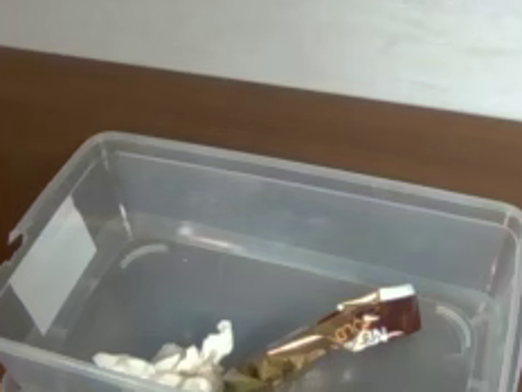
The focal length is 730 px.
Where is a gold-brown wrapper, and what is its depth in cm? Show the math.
Location: (372, 318)
Opposite edges: (225, 374), (417, 303)
Size in the image = sqrt((417 - 225)**2 + (374 - 303)**2) = 205 px
Real size ~ 13.9 cm
Depth = focal length * real size / size in the image = 730 * 13.9 / 205 = 49.5 cm
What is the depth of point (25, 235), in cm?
47.4
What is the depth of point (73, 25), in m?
0.748
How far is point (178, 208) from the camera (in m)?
0.568
